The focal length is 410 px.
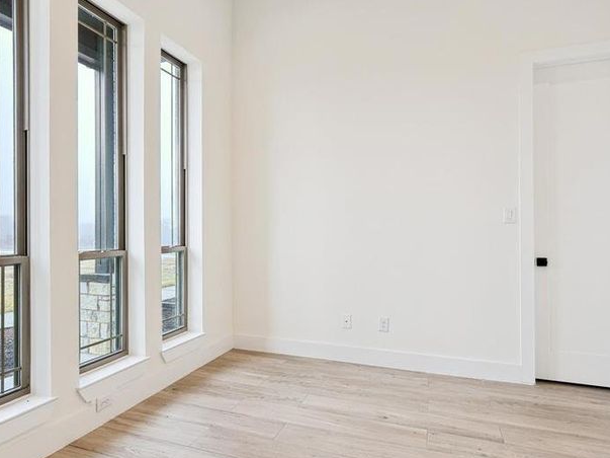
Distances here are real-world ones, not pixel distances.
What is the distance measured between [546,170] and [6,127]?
11.9ft

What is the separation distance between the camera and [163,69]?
3.32 m

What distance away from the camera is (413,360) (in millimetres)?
3528

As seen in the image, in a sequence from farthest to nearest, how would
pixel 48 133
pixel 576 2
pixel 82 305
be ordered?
pixel 576 2 → pixel 82 305 → pixel 48 133

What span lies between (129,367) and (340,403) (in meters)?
1.42

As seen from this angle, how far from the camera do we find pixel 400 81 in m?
3.61

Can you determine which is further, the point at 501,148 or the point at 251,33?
the point at 251,33

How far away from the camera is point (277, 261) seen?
3.92 metres

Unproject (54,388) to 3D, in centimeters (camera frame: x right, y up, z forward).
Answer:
(-133, -85, 204)

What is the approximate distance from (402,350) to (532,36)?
2643 millimetres

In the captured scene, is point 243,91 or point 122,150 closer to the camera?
point 122,150

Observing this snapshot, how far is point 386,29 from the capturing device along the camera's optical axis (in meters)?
3.65

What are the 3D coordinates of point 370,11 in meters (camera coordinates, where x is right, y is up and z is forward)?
(0.55, 1.89, 3.69)

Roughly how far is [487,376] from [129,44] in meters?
3.64

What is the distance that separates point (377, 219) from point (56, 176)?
2509 millimetres

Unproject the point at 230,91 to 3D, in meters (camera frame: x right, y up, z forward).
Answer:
(-0.76, 1.36, 4.06)

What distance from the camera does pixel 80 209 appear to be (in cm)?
242

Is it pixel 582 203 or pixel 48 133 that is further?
pixel 582 203

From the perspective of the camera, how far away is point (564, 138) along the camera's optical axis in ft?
10.8

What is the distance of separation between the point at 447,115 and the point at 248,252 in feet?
7.00

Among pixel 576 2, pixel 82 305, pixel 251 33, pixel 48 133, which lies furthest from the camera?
pixel 251 33

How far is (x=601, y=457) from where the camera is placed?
88.0 inches

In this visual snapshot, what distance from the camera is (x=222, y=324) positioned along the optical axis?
3.86m
